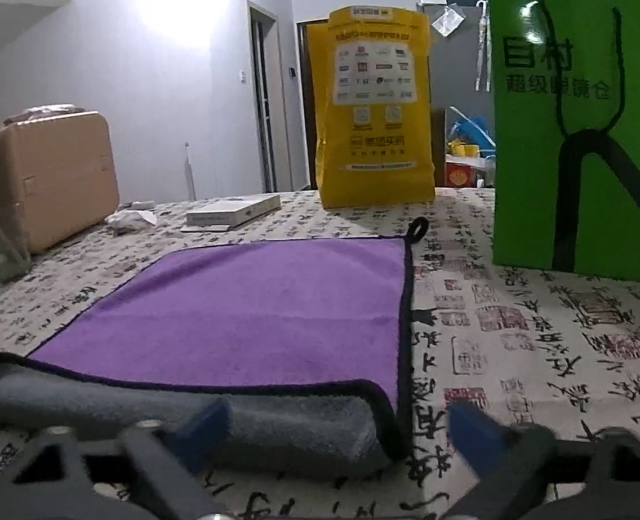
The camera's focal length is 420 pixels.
1. What's the straight distance from the spot at (231, 122) over to the spot at (168, 119)?
[1] 0.87 m
[2] 0.50 m
[2]
2. How far is the spot at (461, 98) from me, looking through this camera?
[1] 1.42 m
[2] 0.71 m
[3] 2.82 m
[4] 5.62 m
[3]
3. At what distance from the camera does the spot at (136, 191) appear?
[1] 1.85 m
[2] 3.07 m
[2]
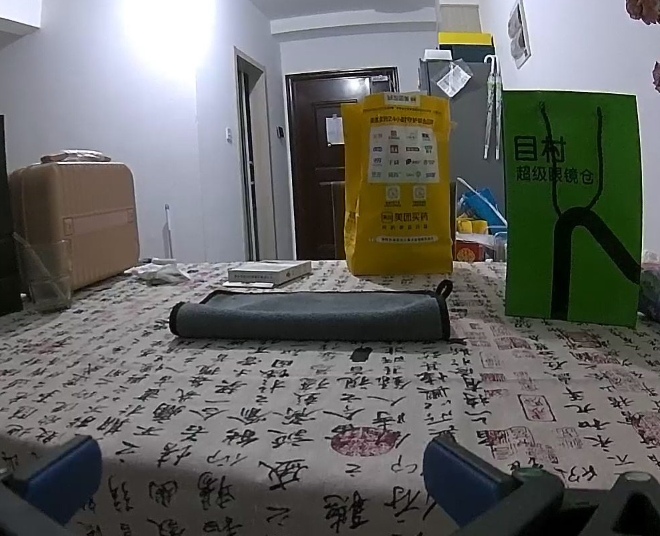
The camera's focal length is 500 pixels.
4. What's the straight distance from the spot at (386, 45) over to the spot at (201, 176)?
[1] 2.75 m
[2] 3.94 m
[1]
5. How far is the spot at (386, 45) from me, looking through this camera?
[1] 4.73 m
[2] 2.94 m
[1]
6. At what distance from the camera does the spot at (242, 98) appear?
[1] 3.95 m
[2] 7.11 m
[1]
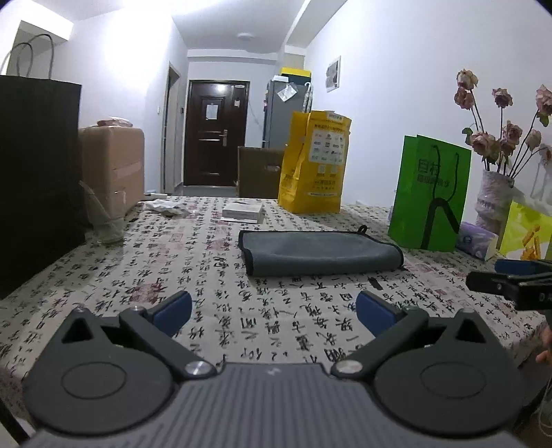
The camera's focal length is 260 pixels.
7. What's the straight distance from the spot at (368, 186) over to the spot at (164, 114)?
[1] 6.98 m
[2] 4.59 m
[3] 3.01 m
[3]
8. How far is the spot at (488, 233) from me, looking through this camera?
[1] 0.75 m
[2] 0.51 m
[2]
9. At what distance from the camera does the spot at (344, 289) appear?
[1] 0.37 m
[2] 0.18 m
[1]
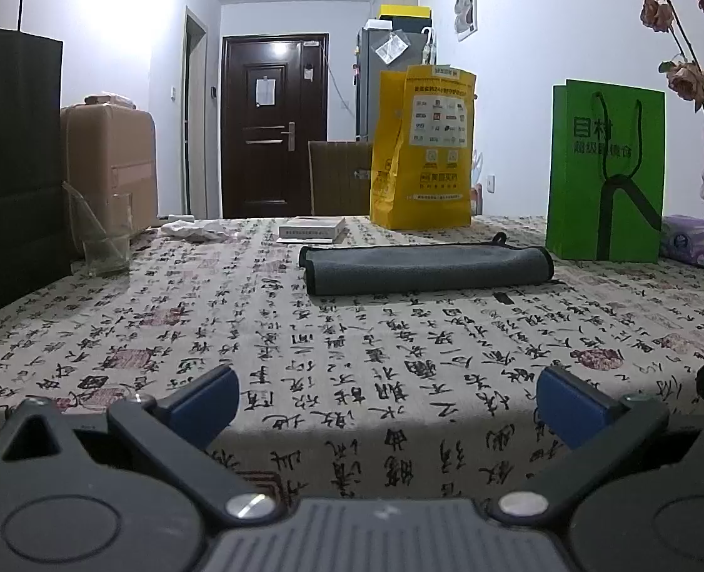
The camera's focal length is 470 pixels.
10. What's the straight distance from the spot at (184, 152) over to the spot at (236, 175)?
[1] 1.88 m
[2] 1.16 m
[3] 0.72 m
[2]
11. How far is the spot at (518, 25) from me, looking through this camera?
[1] 1.71 m
[2] 2.45 m
[3] 1.20 m
[1]
12. At what distance from the camera does the spot at (275, 121) appear?
[1] 4.70 m
[2] 8.44 m
[3] 15.15 m
[4] 27.21 m
[1]
